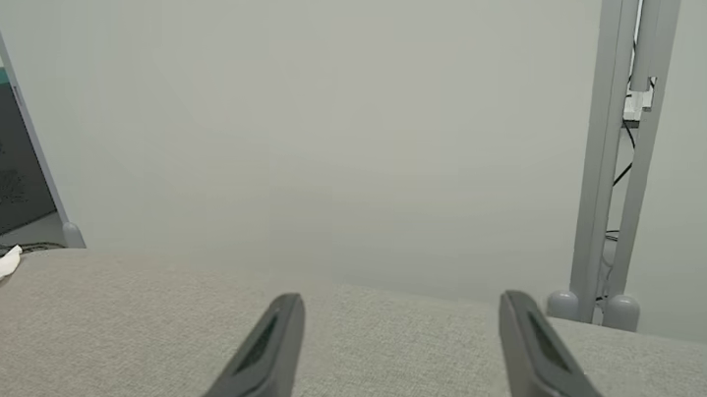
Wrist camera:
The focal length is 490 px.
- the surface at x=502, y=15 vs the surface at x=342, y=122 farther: The surface at x=342, y=122
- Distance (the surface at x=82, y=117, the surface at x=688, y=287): 98.5 cm
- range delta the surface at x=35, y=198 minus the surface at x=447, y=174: 108.8 cm
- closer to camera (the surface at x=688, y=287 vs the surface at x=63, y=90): The surface at x=688, y=287
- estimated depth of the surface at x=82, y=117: 91.5 cm
